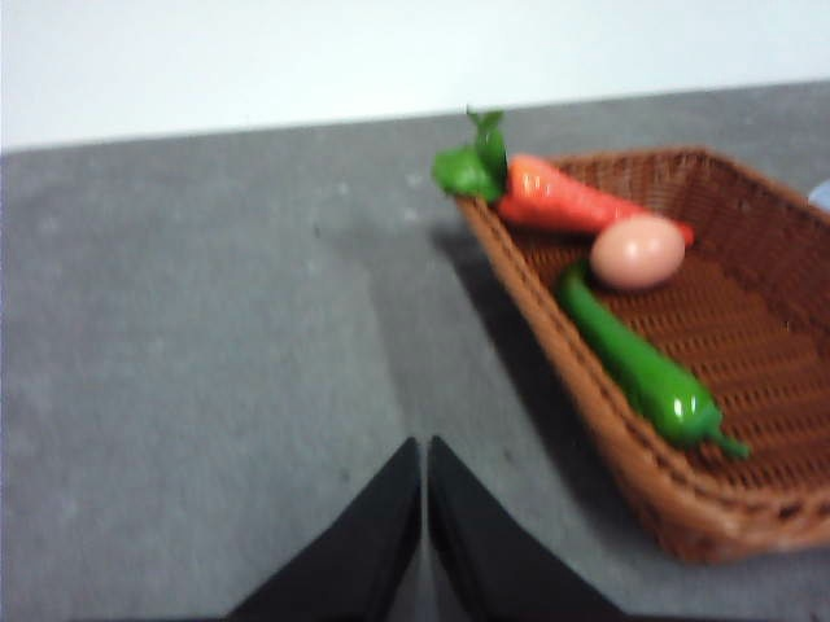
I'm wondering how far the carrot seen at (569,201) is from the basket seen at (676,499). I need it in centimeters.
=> 23.1 cm
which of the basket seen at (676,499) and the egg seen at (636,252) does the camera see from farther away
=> the egg
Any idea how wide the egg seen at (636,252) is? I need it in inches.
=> 2.2 in
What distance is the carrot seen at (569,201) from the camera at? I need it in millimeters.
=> 371 mm
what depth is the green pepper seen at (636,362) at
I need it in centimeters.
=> 27.0 cm
